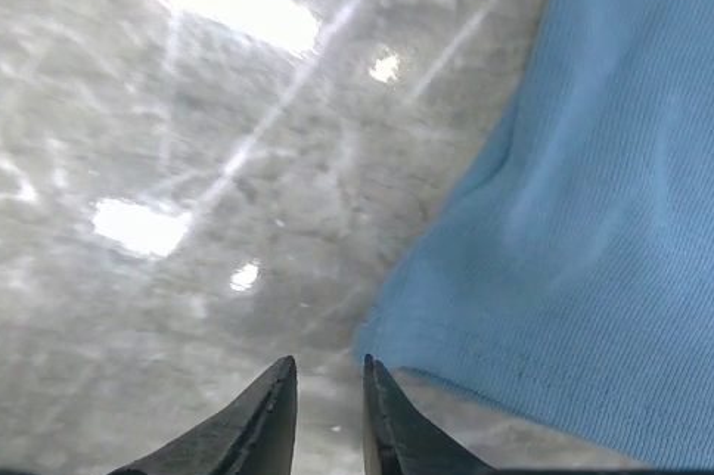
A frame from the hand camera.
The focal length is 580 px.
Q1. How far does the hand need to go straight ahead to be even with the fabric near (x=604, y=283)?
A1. 1.6 inches

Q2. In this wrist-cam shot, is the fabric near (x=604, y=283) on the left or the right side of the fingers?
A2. right

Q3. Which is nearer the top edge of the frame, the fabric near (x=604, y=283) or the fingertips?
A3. the fabric near (x=604, y=283)

